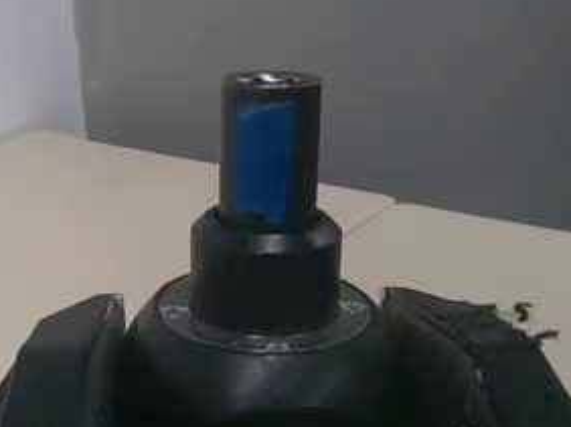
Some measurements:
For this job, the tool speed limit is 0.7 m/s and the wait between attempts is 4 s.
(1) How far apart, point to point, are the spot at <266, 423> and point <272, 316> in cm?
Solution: 1.1
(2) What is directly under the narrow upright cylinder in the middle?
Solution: A wider black collar
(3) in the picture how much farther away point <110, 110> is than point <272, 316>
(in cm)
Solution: 72.2
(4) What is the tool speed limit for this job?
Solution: The tool speed limit is 0.7 m/s.
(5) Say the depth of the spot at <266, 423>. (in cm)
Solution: 7.8
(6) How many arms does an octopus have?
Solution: An octopus has eight arms.
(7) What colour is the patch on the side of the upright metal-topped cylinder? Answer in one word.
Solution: Blue
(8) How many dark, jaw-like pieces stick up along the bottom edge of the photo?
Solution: There are two, one on each side.
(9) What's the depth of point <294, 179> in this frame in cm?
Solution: 8.4
